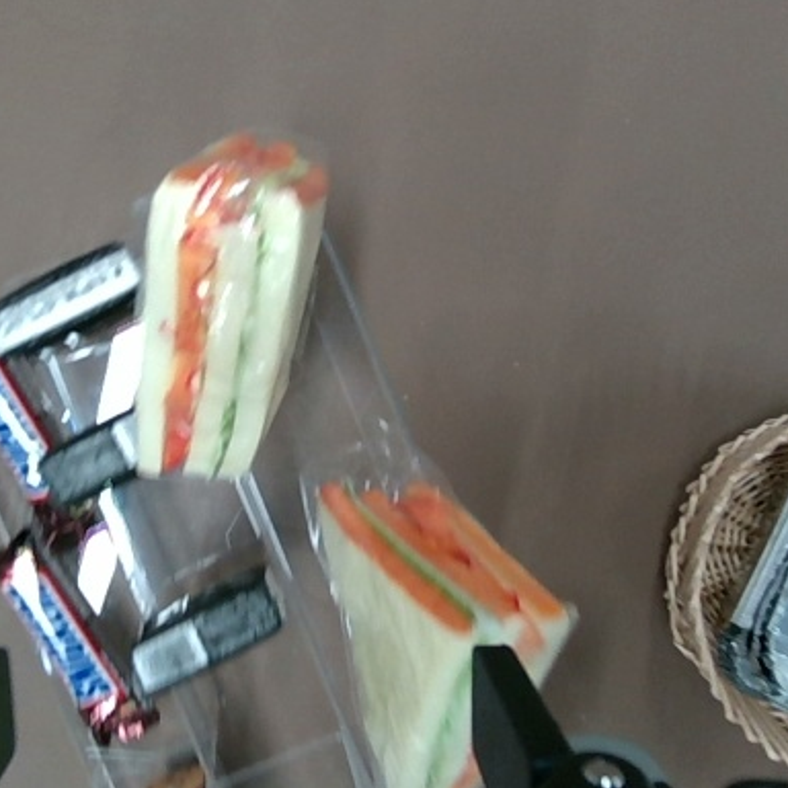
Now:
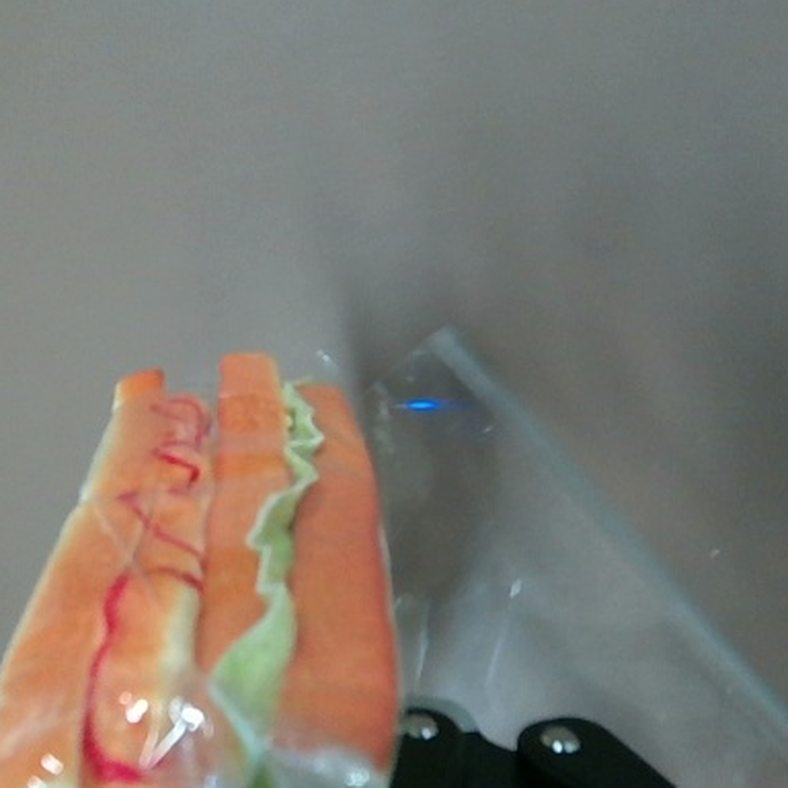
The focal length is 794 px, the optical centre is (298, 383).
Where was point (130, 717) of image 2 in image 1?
moved
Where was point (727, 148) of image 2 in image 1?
[502, 136]
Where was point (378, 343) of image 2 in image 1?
hidden
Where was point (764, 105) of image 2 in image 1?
[532, 117]
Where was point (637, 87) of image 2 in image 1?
[463, 74]
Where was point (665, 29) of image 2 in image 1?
[493, 44]
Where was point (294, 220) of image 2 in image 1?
[209, 73]
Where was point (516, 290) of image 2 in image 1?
[343, 178]
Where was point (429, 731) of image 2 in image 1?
on the gripper
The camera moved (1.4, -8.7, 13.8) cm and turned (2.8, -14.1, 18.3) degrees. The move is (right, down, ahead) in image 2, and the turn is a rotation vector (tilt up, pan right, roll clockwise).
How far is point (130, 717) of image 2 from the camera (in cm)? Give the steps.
Match in image 1: it moved, so can't triangulate
Depth ≈ 8.2 cm
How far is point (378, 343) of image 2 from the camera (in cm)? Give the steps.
Match in image 1: hidden, so can't triangulate
Depth ≈ 36.7 cm
